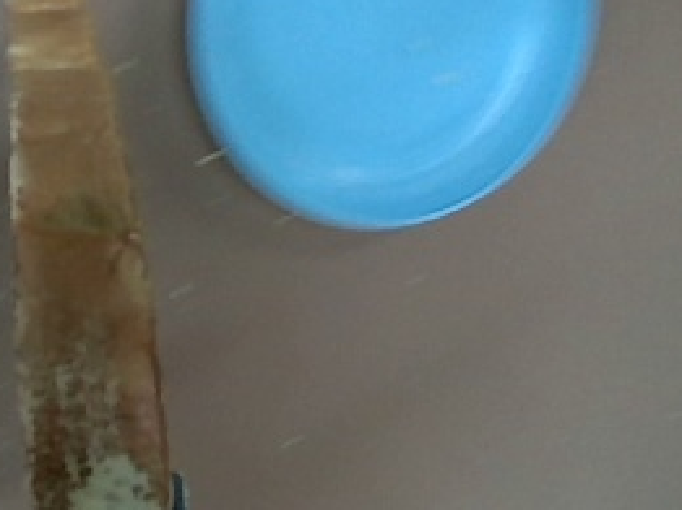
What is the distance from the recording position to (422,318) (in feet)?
1.81

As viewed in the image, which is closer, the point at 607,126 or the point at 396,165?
the point at 396,165

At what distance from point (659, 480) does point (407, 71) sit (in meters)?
0.31

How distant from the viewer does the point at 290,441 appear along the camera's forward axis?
0.54 meters

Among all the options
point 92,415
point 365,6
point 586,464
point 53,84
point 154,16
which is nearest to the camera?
point 92,415

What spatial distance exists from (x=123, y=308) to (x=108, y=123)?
35 mm

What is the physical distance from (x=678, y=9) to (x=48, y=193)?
19.37 inches

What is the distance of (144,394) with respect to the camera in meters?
0.12

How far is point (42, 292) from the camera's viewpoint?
4.74 inches

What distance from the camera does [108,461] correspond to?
0.387 ft

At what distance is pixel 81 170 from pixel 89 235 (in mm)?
13

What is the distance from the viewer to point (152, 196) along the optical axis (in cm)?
47.2

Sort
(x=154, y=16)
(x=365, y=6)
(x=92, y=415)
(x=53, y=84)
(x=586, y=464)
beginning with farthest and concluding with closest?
(x=586, y=464) → (x=365, y=6) → (x=154, y=16) → (x=53, y=84) → (x=92, y=415)

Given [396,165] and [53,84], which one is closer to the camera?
[53,84]

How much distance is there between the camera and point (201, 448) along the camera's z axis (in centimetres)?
52.5

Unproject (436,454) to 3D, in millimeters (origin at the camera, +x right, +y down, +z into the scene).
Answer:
(49, 108, 583)

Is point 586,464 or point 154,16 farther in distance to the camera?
point 586,464

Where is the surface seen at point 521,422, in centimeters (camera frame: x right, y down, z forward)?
(9.8, 9.2, 59.9)

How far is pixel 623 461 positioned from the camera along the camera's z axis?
637mm

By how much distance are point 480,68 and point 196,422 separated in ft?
0.75

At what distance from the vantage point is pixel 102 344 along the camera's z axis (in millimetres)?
118

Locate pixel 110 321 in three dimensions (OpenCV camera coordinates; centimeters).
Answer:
(-2.8, 0.8, 11.9)
